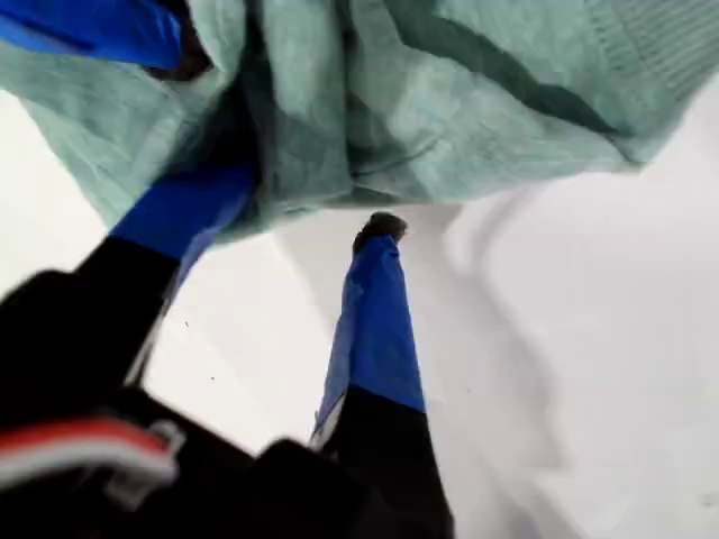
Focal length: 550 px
Depth of the spot at pixel x=552, y=230 from the viewer? (in centimetres) 15.4
Depth of the spot at pixel x=465, y=303 from the viewer? (in centimetres) 17.8
Depth of the spot at pixel x=591, y=297 from the viewer? (in centimetres) 16.4
Depth of the spot at pixel x=551, y=217 from the viewer? (in centimetres) 15.2
